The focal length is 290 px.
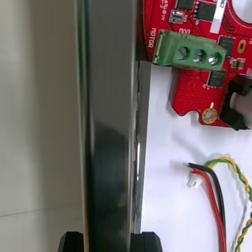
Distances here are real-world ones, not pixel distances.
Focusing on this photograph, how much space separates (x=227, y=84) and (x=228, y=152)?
43 mm

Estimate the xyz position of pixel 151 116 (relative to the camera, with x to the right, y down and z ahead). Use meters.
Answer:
(0.011, -0.005, 0.132)

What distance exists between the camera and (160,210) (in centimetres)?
15.7

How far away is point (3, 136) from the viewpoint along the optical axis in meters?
0.11

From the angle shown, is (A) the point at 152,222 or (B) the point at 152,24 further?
(A) the point at 152,222

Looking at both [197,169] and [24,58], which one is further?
[197,169]

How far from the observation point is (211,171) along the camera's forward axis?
154 mm

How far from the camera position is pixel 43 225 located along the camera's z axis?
13.6 cm

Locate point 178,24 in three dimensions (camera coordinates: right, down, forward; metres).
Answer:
(0.020, -0.039, 0.110)

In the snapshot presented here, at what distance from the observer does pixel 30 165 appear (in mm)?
121

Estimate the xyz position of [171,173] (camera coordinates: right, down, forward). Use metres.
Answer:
(0.022, 0.023, 0.149)

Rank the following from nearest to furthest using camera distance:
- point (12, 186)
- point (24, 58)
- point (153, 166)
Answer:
point (24, 58)
point (12, 186)
point (153, 166)

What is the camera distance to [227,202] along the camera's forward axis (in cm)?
17.1

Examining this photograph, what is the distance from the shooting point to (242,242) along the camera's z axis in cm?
18.9

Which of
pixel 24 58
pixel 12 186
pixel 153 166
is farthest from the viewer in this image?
pixel 153 166

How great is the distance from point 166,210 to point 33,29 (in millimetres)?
111

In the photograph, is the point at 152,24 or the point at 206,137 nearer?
the point at 152,24

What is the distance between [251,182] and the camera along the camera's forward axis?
169 mm

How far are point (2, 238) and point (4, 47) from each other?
8.6 cm

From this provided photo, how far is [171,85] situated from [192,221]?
8.2 centimetres

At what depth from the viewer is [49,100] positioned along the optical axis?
0.11m

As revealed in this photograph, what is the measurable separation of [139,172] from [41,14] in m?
0.08

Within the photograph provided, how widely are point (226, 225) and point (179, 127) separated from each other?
0.251 feet
